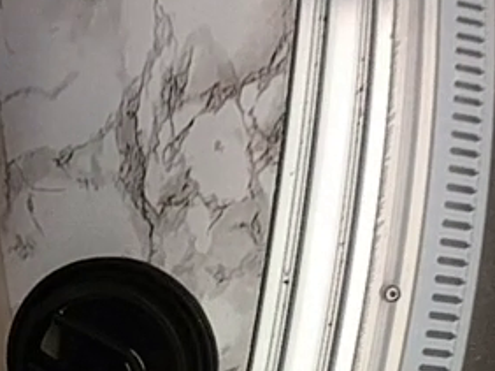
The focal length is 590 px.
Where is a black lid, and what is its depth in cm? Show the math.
Position in the image: (111, 343)
Endpoints: (7, 363), (216, 363)
Apparent size = 216 − 7 = 209 px
Real size ≈ 8.5 cm
Depth = focal length × real size / apparent size = 590 × 8.5 / 209 = 24.0 cm
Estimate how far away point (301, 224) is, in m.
0.335
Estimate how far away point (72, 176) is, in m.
0.357
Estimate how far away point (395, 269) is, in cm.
32.2
